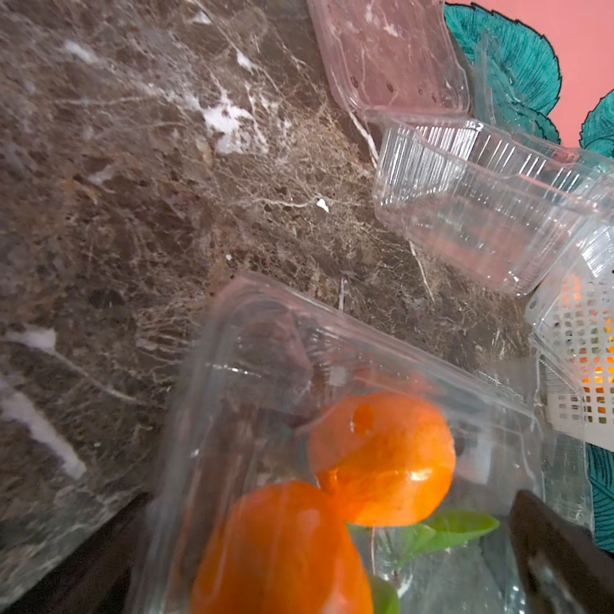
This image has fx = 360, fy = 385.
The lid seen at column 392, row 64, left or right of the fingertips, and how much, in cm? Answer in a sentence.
The side-to-side move that centers the gripper on the lid seen at column 392, row 64 is 4.7cm right.
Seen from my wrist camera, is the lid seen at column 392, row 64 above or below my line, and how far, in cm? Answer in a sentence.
Looking through the wrist camera, the vertical separation between the gripper's forward line and the lid seen at column 392, row 64 is 12.1cm up.
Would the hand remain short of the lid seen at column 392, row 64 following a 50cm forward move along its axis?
nope
